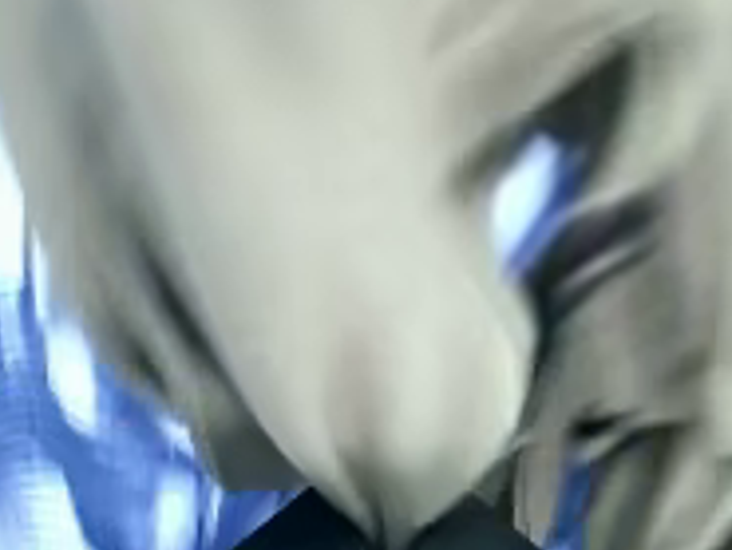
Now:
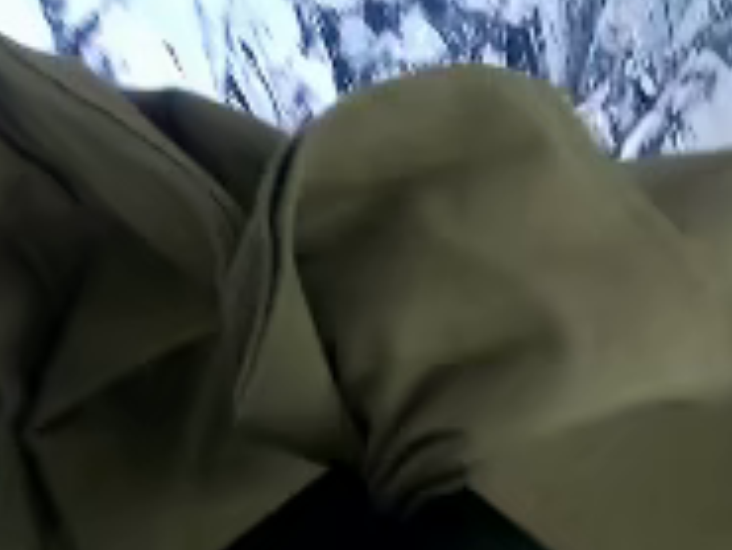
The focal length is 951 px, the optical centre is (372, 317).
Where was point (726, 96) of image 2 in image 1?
out of view
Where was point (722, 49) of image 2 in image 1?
out of view
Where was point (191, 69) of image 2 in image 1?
out of view
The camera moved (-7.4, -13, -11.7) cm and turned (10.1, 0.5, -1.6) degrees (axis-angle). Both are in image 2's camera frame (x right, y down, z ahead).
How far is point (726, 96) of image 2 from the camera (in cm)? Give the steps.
Match in image 1: out of view, so can't triangulate
Depth ≈ 43.8 cm
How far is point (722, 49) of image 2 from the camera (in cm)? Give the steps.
Match in image 1: out of view, so can't triangulate
Depth ≈ 43.5 cm
